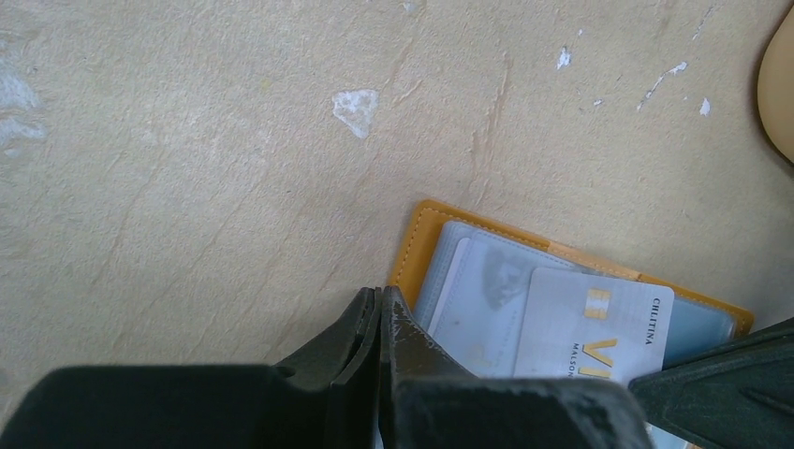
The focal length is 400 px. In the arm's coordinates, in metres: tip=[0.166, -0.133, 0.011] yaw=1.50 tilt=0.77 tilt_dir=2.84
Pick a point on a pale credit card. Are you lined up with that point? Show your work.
Pale credit card: at (596, 317)
Going straight down, the gripper lands at: (379, 293)
Gap right in the picture ≈ 0.080 m
Gap up in the picture ≈ -0.008 m
Picture right, in the arm's axes = (cos(yaw), sin(yaw)) = (cos(1.50), sin(1.50)) = (0.071, 0.997)
Picture up, in the arm's axes = (-sin(yaw), cos(yaw)) = (-0.997, 0.071)
Move = gap right · picture right + gap up · picture up = 0.080 · (0.071, 0.997) + (-0.008) · (-0.997, 0.071) = (0.014, 0.079) m
Target = tip + move = (0.166, -0.133) + (0.014, 0.079) = (0.180, -0.054) m
Distance to move = √(0.014² + 0.079²) = 0.080 m
Lined up (within 0.02 m)? 0.080 ≥ 0.02, so no
